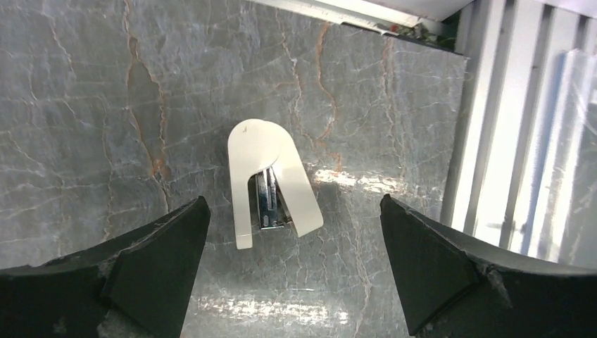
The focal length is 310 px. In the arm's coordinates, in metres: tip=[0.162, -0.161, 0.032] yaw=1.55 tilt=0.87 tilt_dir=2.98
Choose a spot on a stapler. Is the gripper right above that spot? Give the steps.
Stapler: at (264, 158)
Going straight down, the gripper lands at: (292, 202)
Offset right in the image ≈ -0.013 m
Offset up in the image ≈ 0.023 m
Image right, in the arm's axes = (cos(yaw), sin(yaw)) = (cos(1.55), sin(1.55)) = (0.021, 1.000)
Image up, in the arm's axes = (-sin(yaw), cos(yaw)) = (-1.000, 0.021)
Move = offset right × image right + offset up × image up = -0.013 × (0.021, 1.000) + 0.023 × (-1.000, 0.021) = (-0.023, -0.013) m
New position = tip + move = (0.162, -0.161) + (-0.023, -0.013) = (0.139, -0.174) m
Length of the move = √((-0.023)² + (-0.013)²) = 0.026 m
Lined up (within 0.02 m)? 0.026 ≥ 0.02, so no
